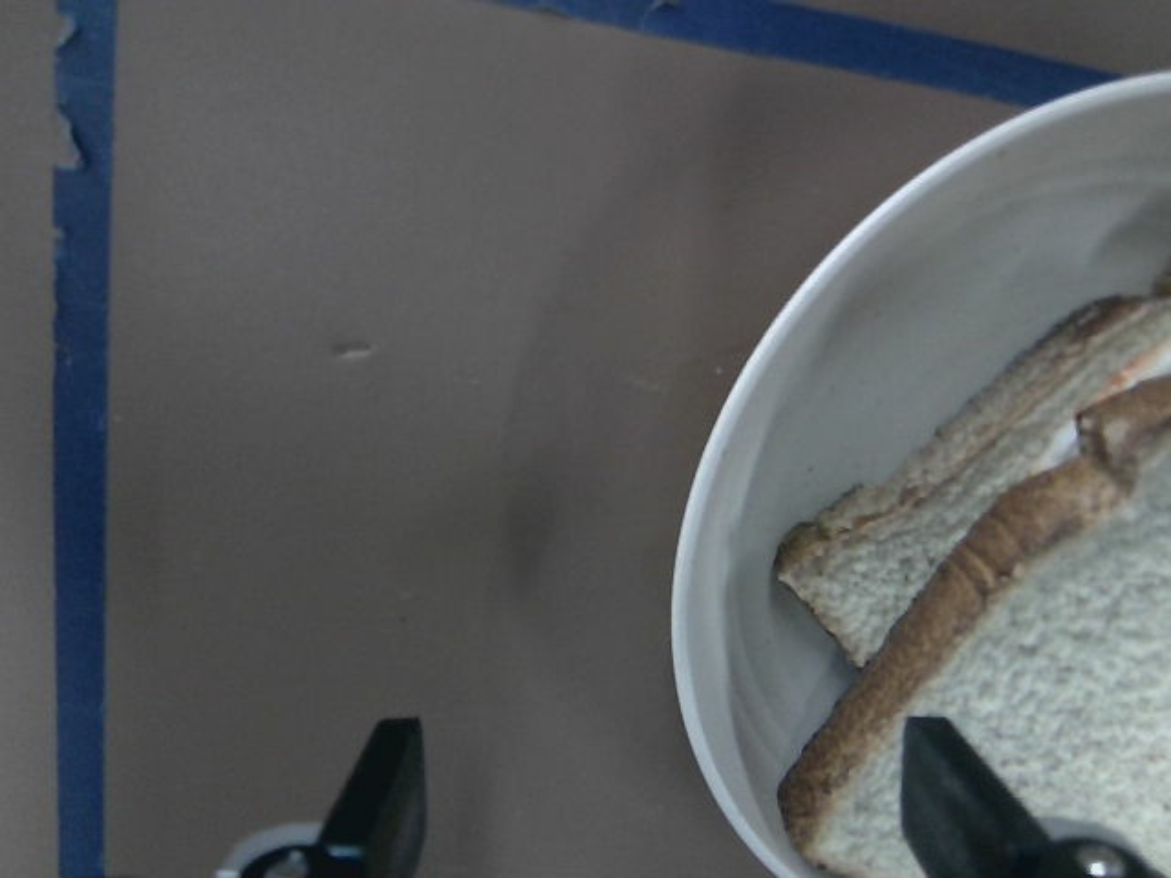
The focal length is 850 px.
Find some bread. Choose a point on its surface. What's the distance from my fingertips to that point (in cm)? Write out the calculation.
Where the fingertips would meet: at (656, 746), depth ≈ 16.0 cm
Bread: at (855, 562), depth ≈ 17.7 cm
Forward = object depth − fingertip depth = 17.7 − 16.0 = 1.7 cm
Right of the fingertips ≈ 4.3 cm
Down from the fingertips ≈ -3.2 cm
Straight-line distance = √(forward² + right² + down²) = √(1.7² + 4.3² + (-3.2)²) = 5.6 cm
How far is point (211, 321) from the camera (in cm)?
16.4
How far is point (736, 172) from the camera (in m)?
0.17
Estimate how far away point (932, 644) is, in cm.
16.8
